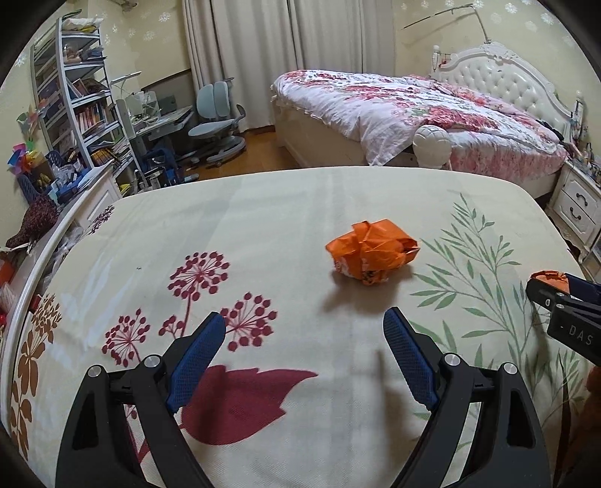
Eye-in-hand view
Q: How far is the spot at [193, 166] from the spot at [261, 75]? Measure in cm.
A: 125.5 centimeters
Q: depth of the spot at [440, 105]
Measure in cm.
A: 56.0 centimeters
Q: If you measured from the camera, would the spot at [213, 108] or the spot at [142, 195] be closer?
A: The spot at [142, 195]
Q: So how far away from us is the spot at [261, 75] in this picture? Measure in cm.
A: 195.4 centimeters
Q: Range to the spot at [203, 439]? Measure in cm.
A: 9.0 centimeters
